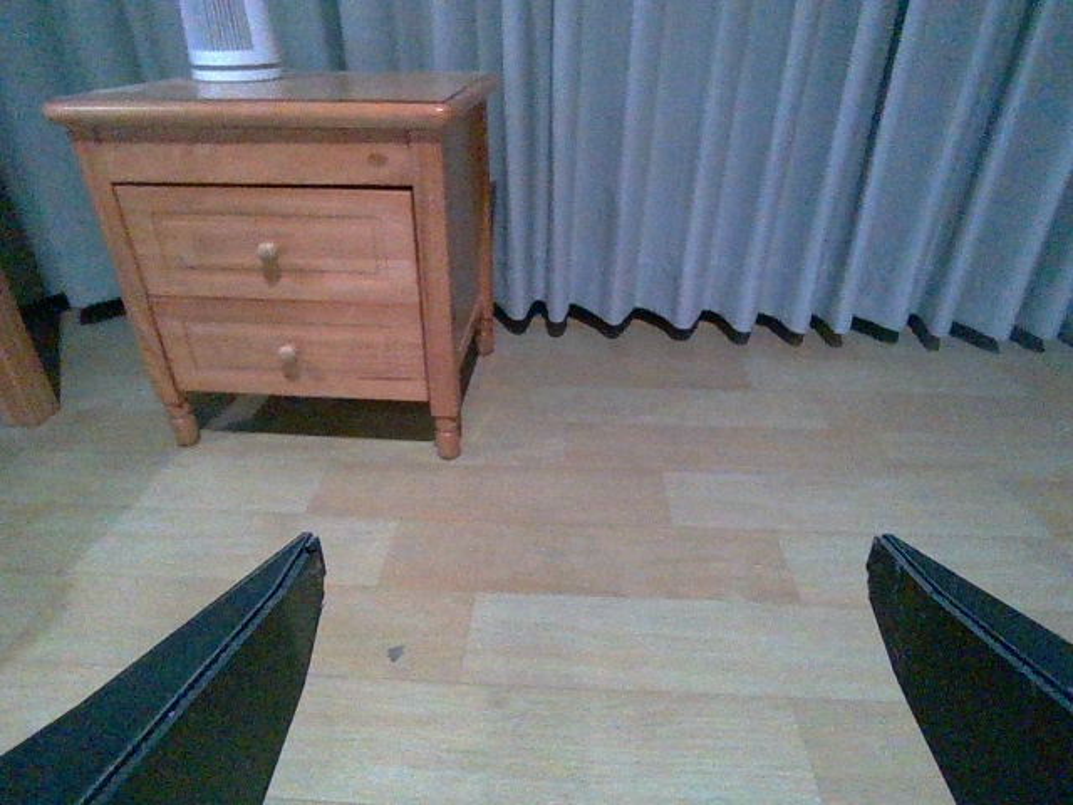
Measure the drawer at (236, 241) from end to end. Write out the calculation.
Physical span ~ 37.2 cm
Edges: (130, 239), (415, 247)
Apparent span = sqrt((415 - 130)**2 + (247 - 239)**2) = 285 px
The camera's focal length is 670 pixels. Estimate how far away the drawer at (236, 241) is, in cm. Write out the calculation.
Depth = focal length * physical span / apparent span = 670 * 37.2 / 285 = 87.5 cm
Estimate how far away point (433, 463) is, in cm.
101.8
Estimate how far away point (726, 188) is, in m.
1.055
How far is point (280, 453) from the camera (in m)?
1.034
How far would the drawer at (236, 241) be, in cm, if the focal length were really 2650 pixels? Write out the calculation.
Depth = focal length * physical span / apparent span = 2650 * 37.2 / 285 = 345.9 cm
